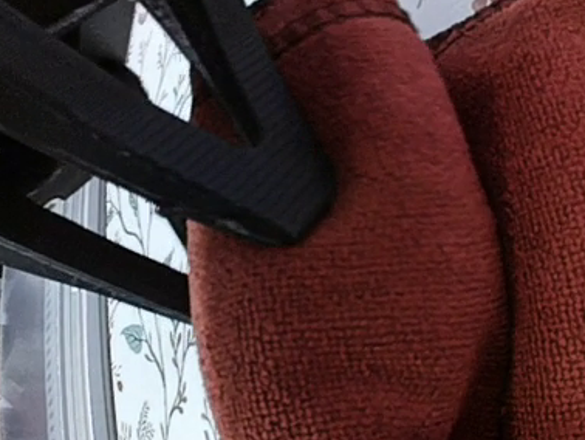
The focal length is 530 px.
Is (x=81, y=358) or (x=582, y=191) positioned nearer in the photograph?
(x=582, y=191)

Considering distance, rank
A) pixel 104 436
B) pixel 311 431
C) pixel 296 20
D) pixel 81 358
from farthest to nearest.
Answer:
pixel 81 358, pixel 104 436, pixel 296 20, pixel 311 431

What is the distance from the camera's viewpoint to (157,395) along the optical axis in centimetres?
22.8

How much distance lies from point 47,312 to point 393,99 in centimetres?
43.6

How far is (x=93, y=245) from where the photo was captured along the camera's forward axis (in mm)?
117

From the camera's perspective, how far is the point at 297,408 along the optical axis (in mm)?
70

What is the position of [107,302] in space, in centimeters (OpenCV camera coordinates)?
(-11.2, 4.9, 30.4)

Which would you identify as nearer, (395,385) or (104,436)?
(395,385)

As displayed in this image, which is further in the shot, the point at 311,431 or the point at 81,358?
the point at 81,358

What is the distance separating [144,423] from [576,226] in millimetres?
222

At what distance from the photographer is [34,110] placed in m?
0.07

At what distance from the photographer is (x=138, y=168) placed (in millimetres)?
73

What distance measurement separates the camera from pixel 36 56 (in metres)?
0.07

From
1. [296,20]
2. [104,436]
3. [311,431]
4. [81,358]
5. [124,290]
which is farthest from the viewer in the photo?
[81,358]

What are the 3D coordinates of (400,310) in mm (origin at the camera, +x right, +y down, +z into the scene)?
(15, 13, 74)

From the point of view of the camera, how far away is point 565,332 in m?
0.07

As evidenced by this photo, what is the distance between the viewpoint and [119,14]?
12.2 centimetres

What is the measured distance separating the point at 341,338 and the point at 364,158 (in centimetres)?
2.7

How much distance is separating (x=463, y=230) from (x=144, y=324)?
207mm

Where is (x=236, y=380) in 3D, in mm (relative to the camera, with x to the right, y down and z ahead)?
(-9, 23, 75)

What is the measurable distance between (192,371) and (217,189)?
14.8cm

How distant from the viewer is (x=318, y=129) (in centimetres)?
8.5
